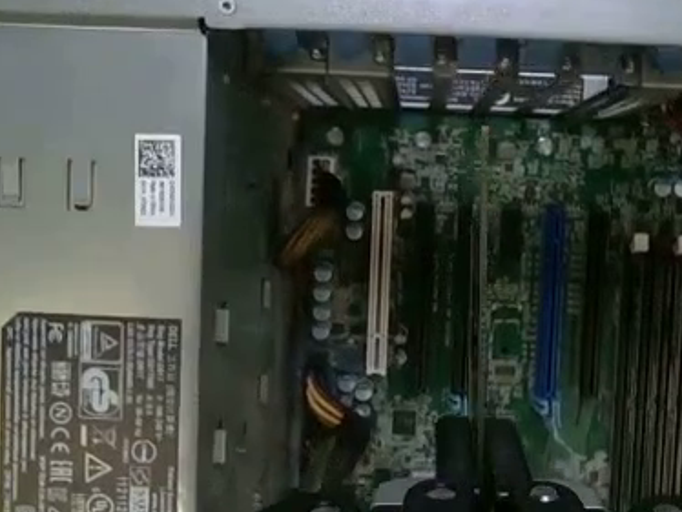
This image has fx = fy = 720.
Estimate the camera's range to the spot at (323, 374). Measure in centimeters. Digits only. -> 33.2
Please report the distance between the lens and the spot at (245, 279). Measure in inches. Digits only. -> 10.1
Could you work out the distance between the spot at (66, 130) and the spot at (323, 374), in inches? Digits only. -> 6.7
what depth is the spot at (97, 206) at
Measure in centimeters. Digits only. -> 20.6
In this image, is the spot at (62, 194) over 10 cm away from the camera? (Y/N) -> Y.
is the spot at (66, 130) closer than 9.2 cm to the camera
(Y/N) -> N.
